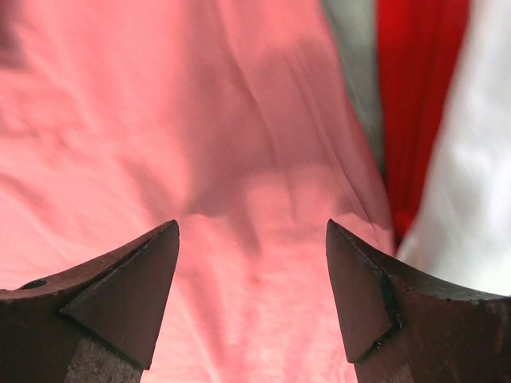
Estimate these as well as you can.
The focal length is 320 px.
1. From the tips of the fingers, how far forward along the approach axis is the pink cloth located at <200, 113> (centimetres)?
3.5 cm
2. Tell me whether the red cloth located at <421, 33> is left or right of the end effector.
right
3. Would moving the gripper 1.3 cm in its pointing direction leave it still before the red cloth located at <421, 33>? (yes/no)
yes
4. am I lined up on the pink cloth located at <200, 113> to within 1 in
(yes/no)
no
